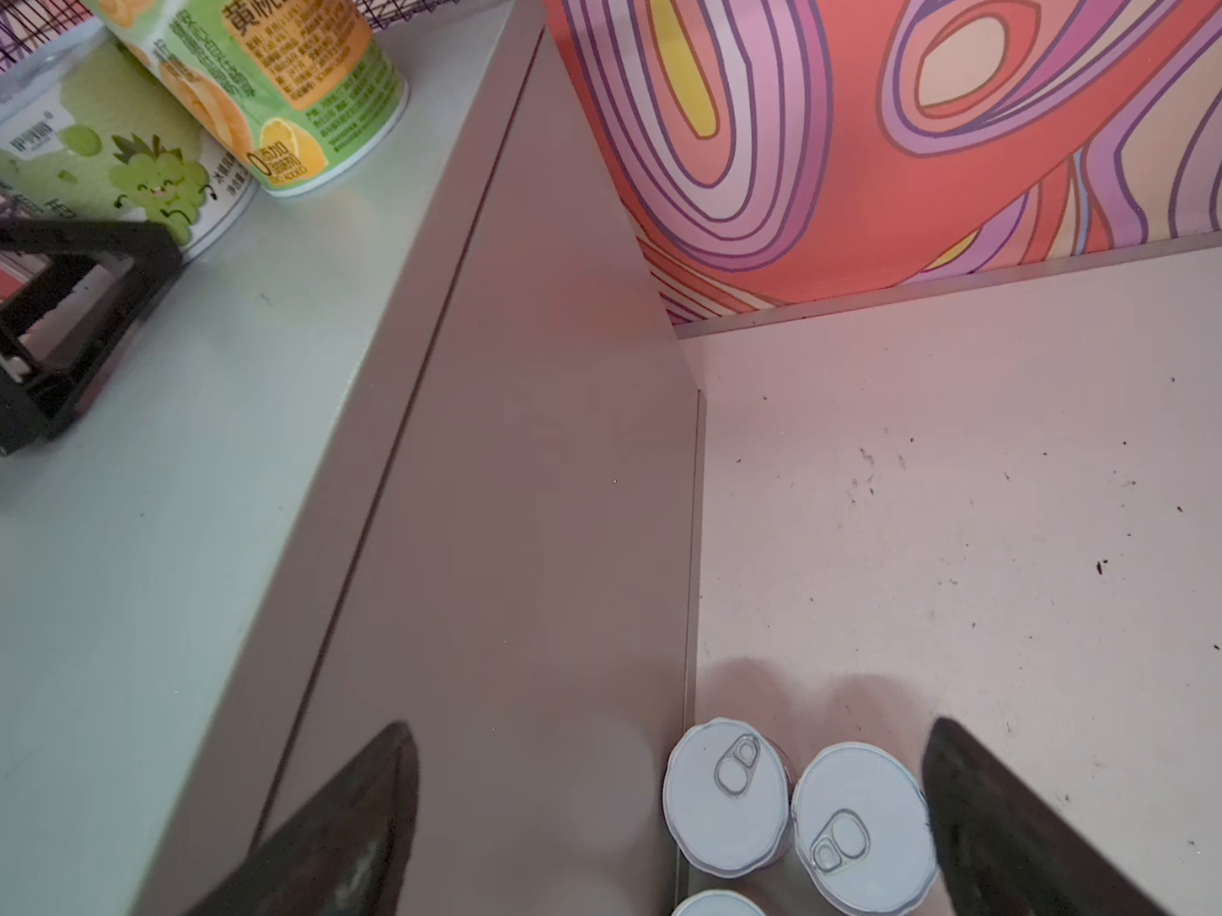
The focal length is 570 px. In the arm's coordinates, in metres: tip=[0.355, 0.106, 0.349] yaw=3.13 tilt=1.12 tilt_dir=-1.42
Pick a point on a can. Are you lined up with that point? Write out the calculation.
Can: at (224, 3)
Going straight down, the gripper lands at: (815, 831)
Gap right in the picture ≈ -0.120 m
Gap up in the picture ≈ 0.197 m
Picture right, in the arm's axes = (cos(yaw), sin(yaw)) = (cos(3.13), sin(3.13)) = (-1.000, 0.012)
Picture up, in the arm's axes = (-sin(yaw), cos(yaw)) = (-0.012, -1.000)
Move = gap right × picture right + gap up × picture up = -0.120 × (-1.000, 0.012) + 0.197 × (-0.012, -1.000) = (0.118, -0.198) m
New position = tip + move = (0.355, 0.106) + (0.118, -0.198) = (0.473, -0.092) m
Length of the move = √(0.118² + (-0.198)²) = 0.230 m
Lined up (within 0.02 m)? 0.230 ≥ 0.02, so no
